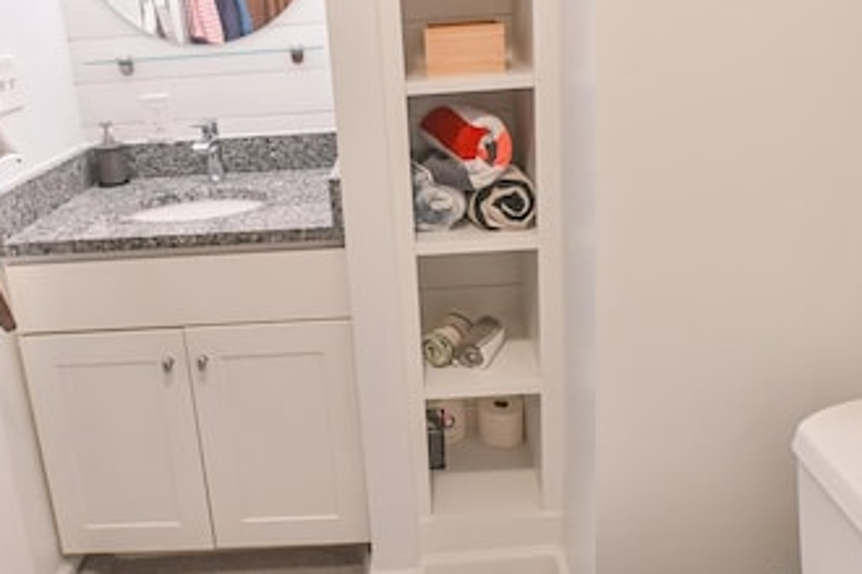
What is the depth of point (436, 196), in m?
1.626
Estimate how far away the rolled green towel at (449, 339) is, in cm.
178.5
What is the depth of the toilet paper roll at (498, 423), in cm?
199.7
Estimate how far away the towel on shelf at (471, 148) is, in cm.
161.6
